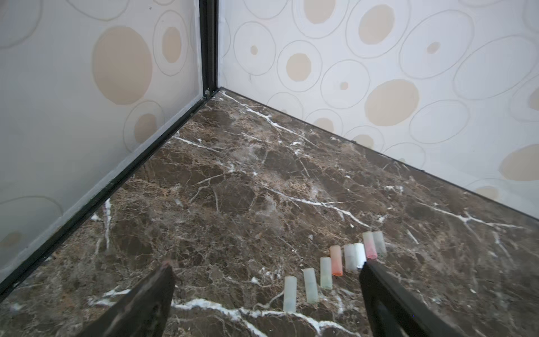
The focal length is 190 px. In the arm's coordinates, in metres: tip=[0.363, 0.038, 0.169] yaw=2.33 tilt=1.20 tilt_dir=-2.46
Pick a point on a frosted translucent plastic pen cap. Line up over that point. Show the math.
Frosted translucent plastic pen cap: pixel (309, 277)
Where the gripper would land: (237, 316)
Offset right in the picture ≈ 0.090 m
Offset up in the picture ≈ 0.040 m
Picture right, in the arm's axes = (cos(yaw), sin(yaw)) = (cos(2.33), sin(2.33)) = (-0.688, 0.725)
Picture up, in the arm's axes = (-sin(yaw), cos(yaw)) = (-0.725, -0.688)
Move = offset right × picture right + offset up × picture up = 0.090 × (-0.688, 0.725) + 0.040 × (-0.725, -0.688) = (-0.091, 0.038) m
New position = tip + move = (0.363, 0.038) + (-0.091, 0.038) = (0.272, 0.076) m
Length of the move = √((-0.091)² + 0.038²) = 0.099 m
Lined up to begin with (within 0.02 m)? 0.099 ≥ 0.02, so no
